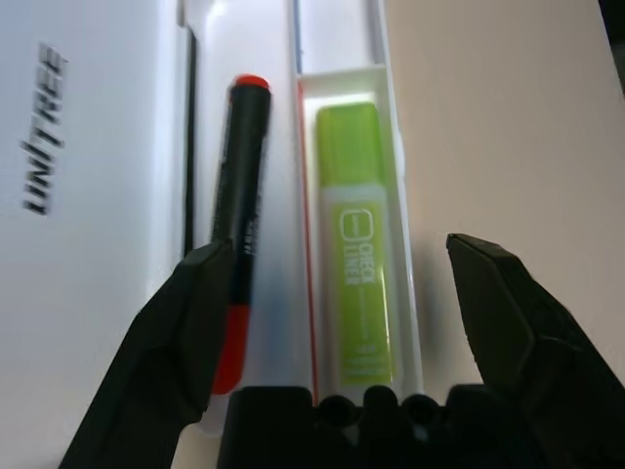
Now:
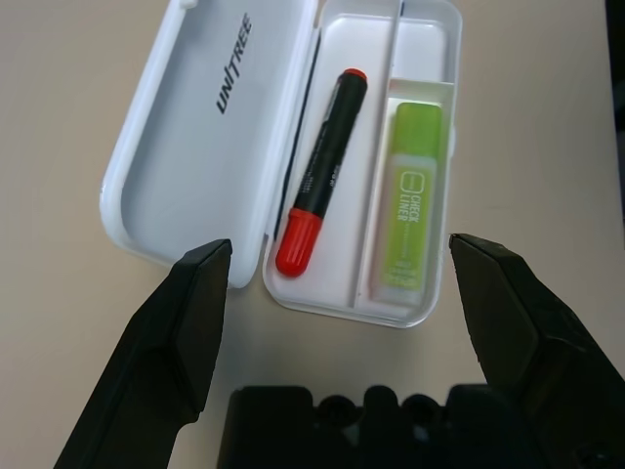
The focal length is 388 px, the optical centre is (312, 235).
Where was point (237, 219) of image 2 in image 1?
hidden
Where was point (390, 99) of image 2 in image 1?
[306, 104]
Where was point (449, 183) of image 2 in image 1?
[408, 207]
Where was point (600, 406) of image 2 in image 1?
on the gripper
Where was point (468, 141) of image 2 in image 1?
[421, 140]
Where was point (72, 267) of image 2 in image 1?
out of view
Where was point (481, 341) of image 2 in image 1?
on the gripper
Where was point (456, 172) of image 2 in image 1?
[414, 189]
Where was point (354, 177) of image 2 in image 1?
[278, 230]
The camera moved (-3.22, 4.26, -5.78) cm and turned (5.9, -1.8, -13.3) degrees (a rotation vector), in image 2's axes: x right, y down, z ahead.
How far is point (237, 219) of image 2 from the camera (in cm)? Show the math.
Same point in image 1: hidden, so can't triangulate
Estimated depth ~ 18.9 cm
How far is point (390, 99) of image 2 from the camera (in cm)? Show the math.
Same point in image 1: (306, 104)
Lens distortion: small
Corrected for the turn = (306, 104) rotated by (-5.9, 1.8, 13.3) degrees = (343, 150)
Shift in y = 150 - 99 = 51 px
Pixels from centre = 150 - 235 = -85 px
Depth = (focal length * move down - pixels from centre * move ahead) / shift = (388 * 4.26 - (-85) * (-5.78)) / 51 = (1652.88 - 491.3) / 51 = 1161.58 / 51 = 22.8 cm
